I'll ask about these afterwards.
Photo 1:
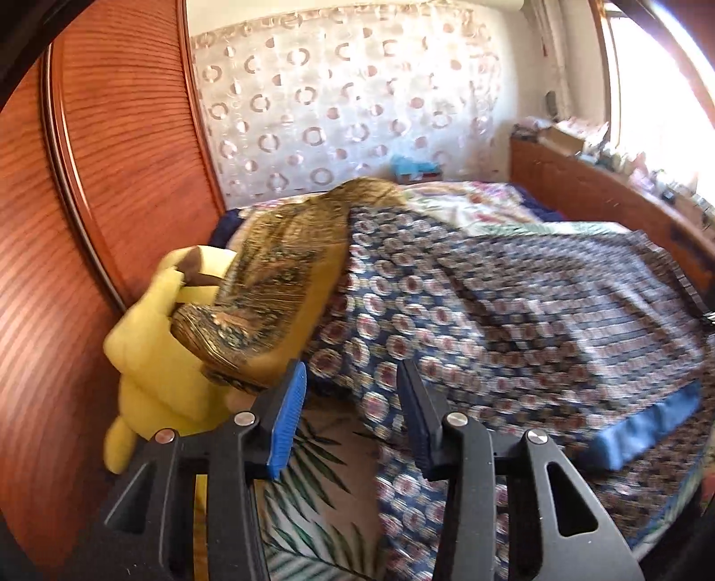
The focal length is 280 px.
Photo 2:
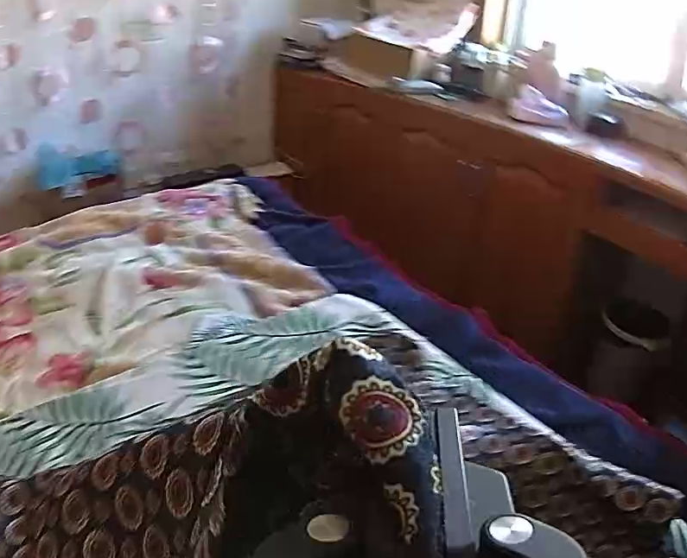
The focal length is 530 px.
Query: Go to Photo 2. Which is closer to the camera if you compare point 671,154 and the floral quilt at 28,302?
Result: Checking point 671,154 against the floral quilt at 28,302, the one with less depth is the floral quilt at 28,302.
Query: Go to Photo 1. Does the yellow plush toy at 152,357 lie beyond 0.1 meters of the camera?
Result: Yes.
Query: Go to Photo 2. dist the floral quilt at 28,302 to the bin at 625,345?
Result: The real-world distance between the floral quilt at 28,302 and the bin at 625,345 is approximately 1.465 meters.
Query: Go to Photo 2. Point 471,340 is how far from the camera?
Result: Point 471,340 sits 0.879 meters from the camera.
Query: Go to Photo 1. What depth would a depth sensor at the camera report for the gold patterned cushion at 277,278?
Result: Looking through the camera, the gold patterned cushion at 277,278 is about 0.242 meters away.
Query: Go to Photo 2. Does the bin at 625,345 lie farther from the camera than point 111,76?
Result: No.
